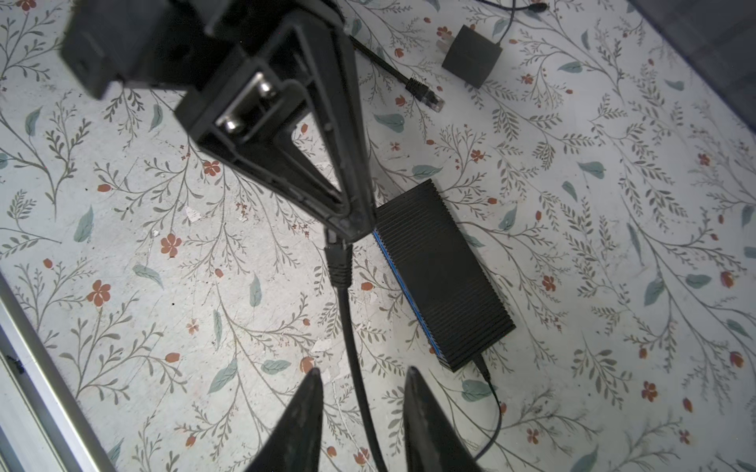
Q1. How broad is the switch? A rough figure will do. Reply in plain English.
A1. Best guess: 7 cm.

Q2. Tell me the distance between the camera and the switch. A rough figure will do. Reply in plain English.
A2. It's about 23 cm away.

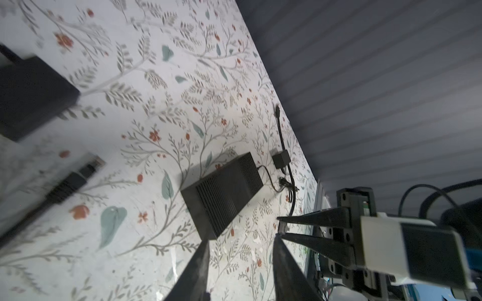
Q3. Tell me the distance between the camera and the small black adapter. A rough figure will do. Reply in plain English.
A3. It's about 43 cm away.

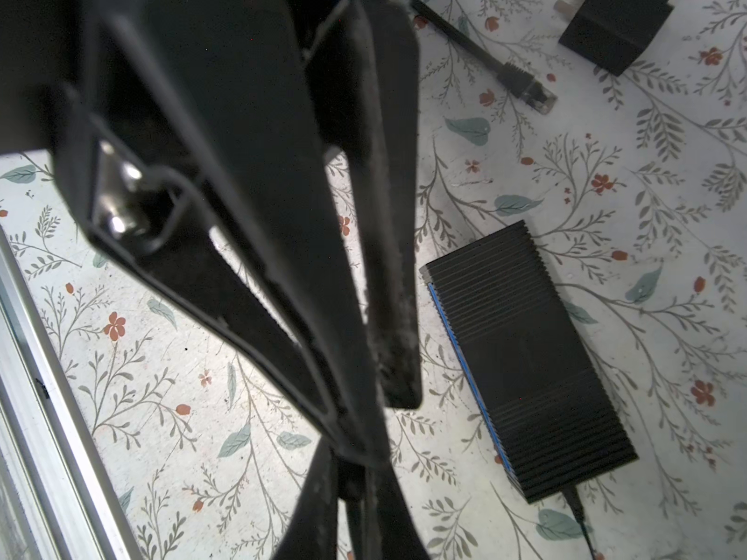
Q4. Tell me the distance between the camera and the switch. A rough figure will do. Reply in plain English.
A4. It's about 18 cm away.

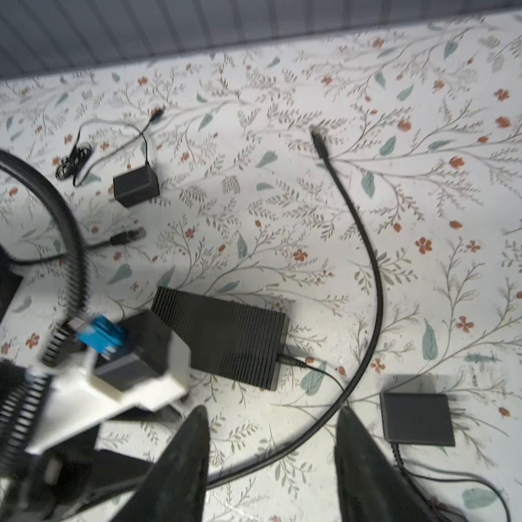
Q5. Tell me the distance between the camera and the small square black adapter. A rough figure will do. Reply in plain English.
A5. It's about 23 cm away.

